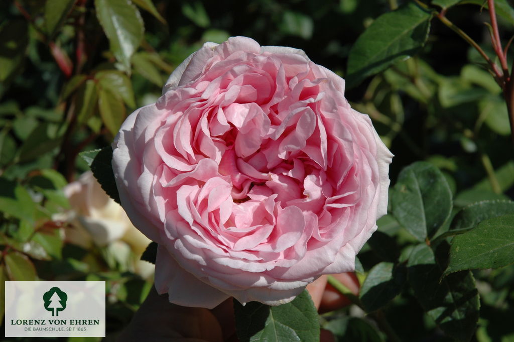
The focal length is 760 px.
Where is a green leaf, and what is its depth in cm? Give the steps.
Pixel: (444, 294)
Edge pixels: (412, 251), (473, 333)
Size in pixels = √((473 − 412)² + (333 − 251)²) = 102 px
True size ≈ 4.2 cm
Distance = focal length × true size ÷ size in pixels = 760 × 4.2 ÷ 102 = 31.3 cm
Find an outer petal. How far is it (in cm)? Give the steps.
Pixel: (129, 177)
Edge pixels: (121, 125), (150, 239)
Size in pixels = √((150 − 121)² + (239 − 125)²) = 118 px
True size ≈ 4.4 cm
Distance = focal length × true size ÷ size in pixels = 760 × 4.4 ÷ 118 = 28.3 cm
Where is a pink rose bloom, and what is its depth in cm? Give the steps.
Pixel: (250, 175)
Edge pixels: (133, 220), (373, 129)
Size in pixels = √((373 − 133)² + (220 − 129)²) = 257 px
True size ≈ 9.6 cm
Distance = focal length × true size ÷ size in pixels = 760 × 9.6 ÷ 257 = 28.4 cm
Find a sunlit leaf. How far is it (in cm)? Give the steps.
Pixel: (422, 199)
Edge pixels: (420, 161), (423, 240)
Size in pixels = √((423 − 420)² + (240 − 161)²) = 79 px
True size ≈ 3.6 cm
Distance = focal length × true size ÷ size in pixels = 760 × 3.6 ÷ 79 = 34.6 cm
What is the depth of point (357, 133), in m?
0.28
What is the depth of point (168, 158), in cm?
27.9
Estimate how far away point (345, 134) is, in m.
0.28
